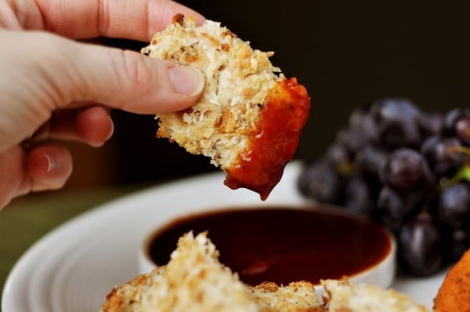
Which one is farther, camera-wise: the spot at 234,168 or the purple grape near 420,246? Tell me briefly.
The purple grape near 420,246 is more distant.
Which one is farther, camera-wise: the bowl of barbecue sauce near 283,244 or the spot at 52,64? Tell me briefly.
The bowl of barbecue sauce near 283,244 is more distant.
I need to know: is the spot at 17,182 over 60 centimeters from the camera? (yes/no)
no
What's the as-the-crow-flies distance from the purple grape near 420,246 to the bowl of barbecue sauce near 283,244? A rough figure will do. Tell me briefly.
My estimate is 5 centimeters.
